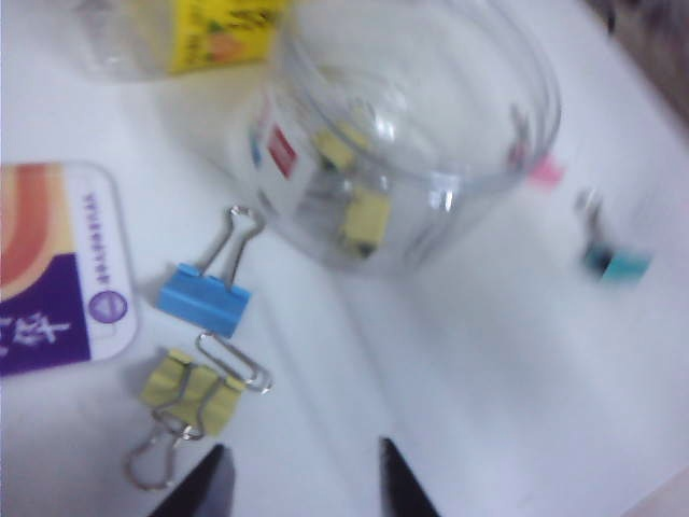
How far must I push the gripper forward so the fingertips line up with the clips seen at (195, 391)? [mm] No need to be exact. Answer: Roughly 46 mm.
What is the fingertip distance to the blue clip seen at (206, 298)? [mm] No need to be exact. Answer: Roughly 76 mm.
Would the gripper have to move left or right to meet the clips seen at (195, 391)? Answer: Left.
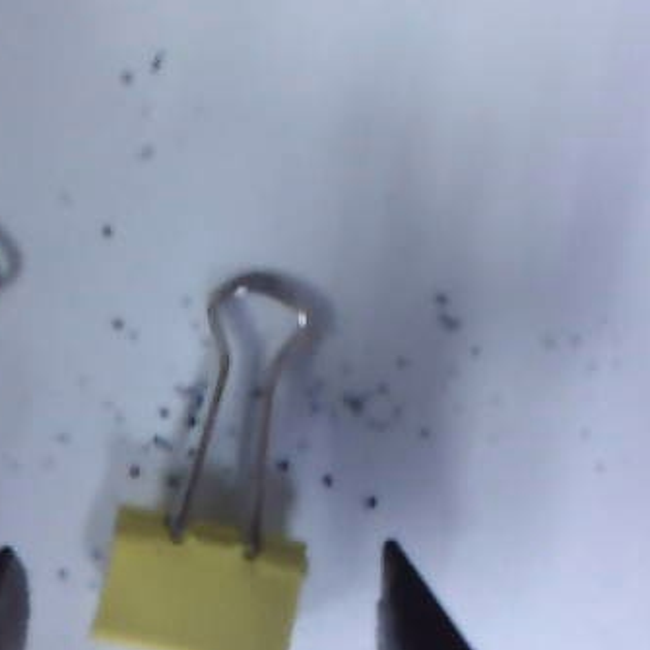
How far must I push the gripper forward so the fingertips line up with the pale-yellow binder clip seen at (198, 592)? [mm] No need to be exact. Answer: Roughly 10 mm.
